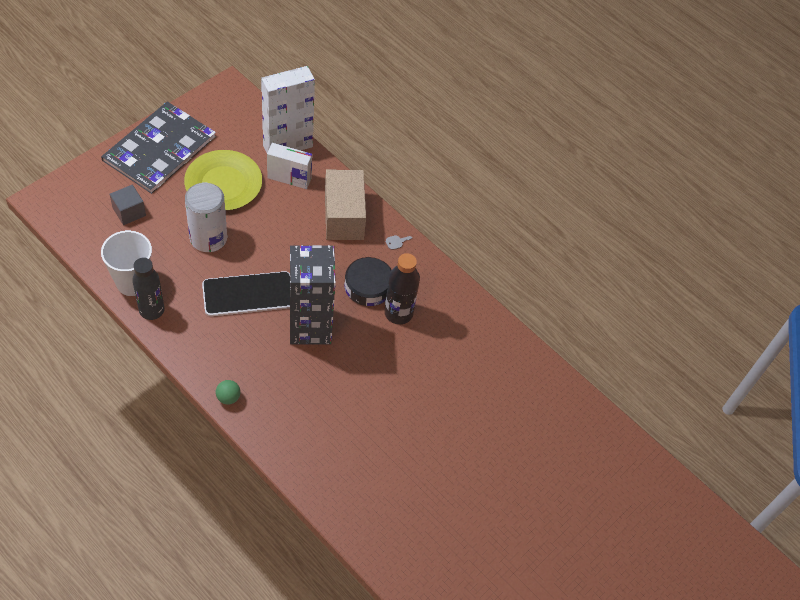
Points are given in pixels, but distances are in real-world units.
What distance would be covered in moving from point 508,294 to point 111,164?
118.1cm

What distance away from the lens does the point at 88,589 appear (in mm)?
2329

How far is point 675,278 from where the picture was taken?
2.906 m

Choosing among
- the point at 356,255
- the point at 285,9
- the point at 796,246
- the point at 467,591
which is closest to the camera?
the point at 467,591

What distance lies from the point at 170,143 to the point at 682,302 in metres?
1.467

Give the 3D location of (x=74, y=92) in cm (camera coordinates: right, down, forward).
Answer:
(-91.6, -58.4, 306.9)

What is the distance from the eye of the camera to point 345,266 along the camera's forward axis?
6.355 feet

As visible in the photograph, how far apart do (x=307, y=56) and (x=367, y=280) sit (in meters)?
1.521

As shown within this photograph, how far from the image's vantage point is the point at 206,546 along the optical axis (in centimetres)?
240.2

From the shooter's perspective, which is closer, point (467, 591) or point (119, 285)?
point (467, 591)

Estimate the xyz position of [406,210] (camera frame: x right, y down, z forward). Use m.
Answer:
(0.018, -0.242, 2.949)

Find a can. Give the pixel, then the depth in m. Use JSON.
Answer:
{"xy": [367, 281], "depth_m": 1.882}

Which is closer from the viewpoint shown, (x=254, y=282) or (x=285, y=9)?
(x=254, y=282)

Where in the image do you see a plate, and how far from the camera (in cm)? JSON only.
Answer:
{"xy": [227, 175], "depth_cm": 201.8}

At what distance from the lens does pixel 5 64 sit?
3102 millimetres

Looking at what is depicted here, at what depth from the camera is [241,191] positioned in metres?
2.001

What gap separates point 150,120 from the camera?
81.12 inches

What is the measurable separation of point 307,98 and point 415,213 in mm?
1019

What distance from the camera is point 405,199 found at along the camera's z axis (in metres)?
2.968
